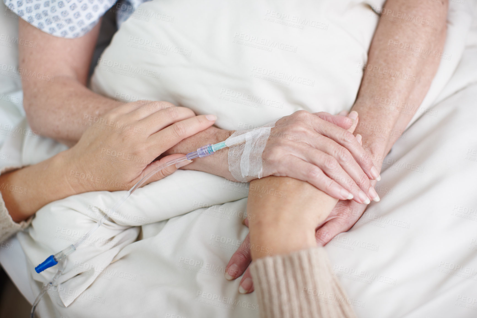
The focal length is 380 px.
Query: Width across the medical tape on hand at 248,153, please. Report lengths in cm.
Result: 4.2 centimeters
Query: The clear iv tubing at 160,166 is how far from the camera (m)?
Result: 0.435 meters
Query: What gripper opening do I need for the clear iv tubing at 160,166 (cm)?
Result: 0.5 centimeters
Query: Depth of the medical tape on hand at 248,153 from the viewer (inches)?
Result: 16.0 inches
